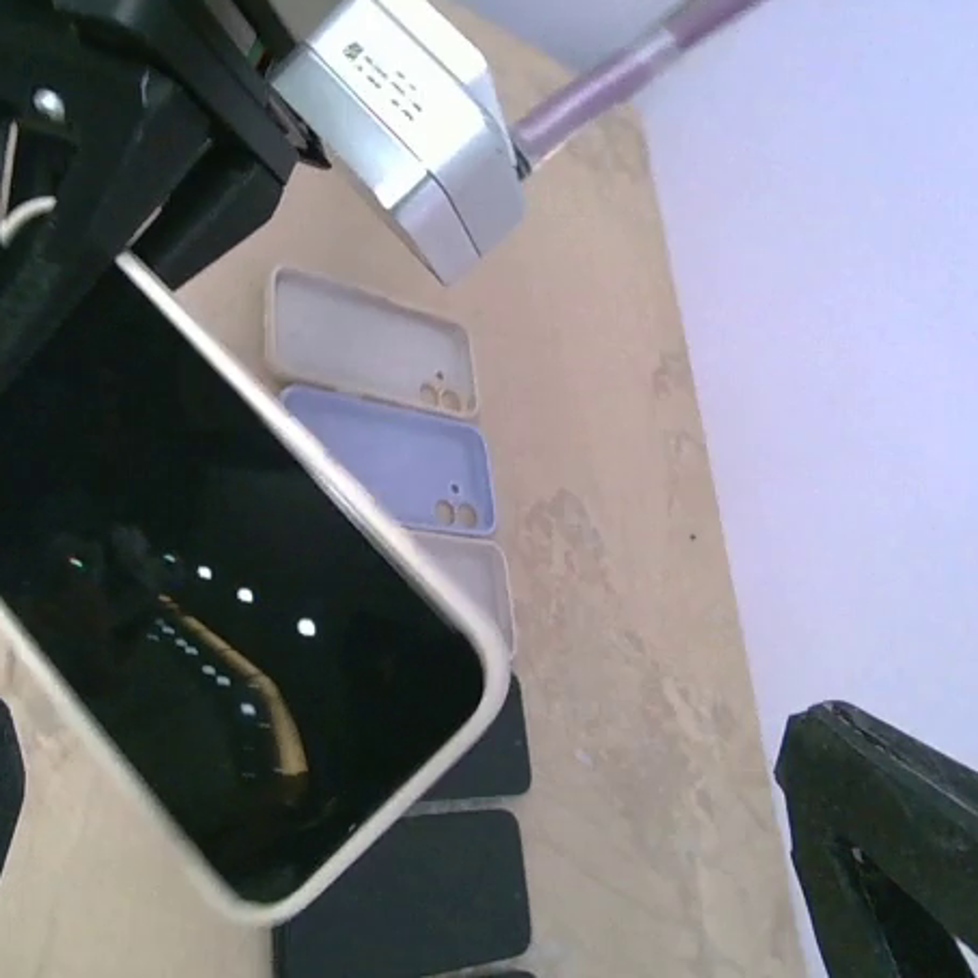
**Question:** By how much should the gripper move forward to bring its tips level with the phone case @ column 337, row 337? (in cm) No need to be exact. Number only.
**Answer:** 43

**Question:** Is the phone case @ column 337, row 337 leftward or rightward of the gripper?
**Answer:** left

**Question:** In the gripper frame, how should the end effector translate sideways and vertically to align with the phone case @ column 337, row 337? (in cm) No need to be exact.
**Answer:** 4 to the left and 9 down

